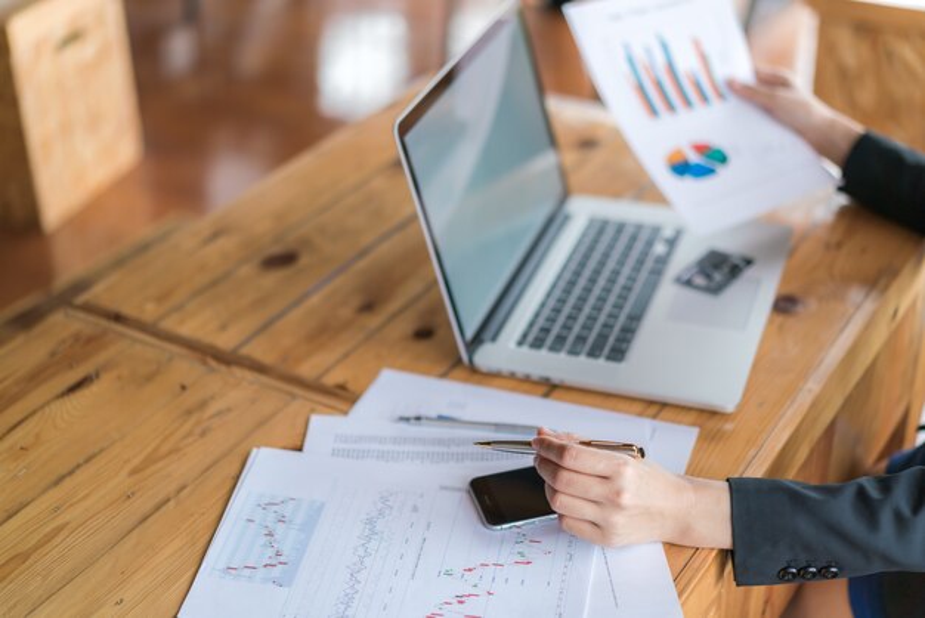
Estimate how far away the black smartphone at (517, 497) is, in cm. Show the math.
Edges: (473, 504), (545, 489)
True size across the line of sight ≈ 6.4 cm
Size in the image = √((545 - 473)² + (504 - 489)²) = 74 px
Focal length ≈ 1170 px
Depth = focal length · true size / size in the image = 1170 · 6.4 / 74 = 101.2 cm
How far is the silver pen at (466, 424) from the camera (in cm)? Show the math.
Edges: (397, 416), (536, 430)
True size across the line of sight ≈ 13.3 cm
Size in the image = √((536 - 397)² + (430 - 416)²) = 140 px
Depth = focal length · true size / size in the image = 1170 · 13.3 / 140 = 111.2 cm
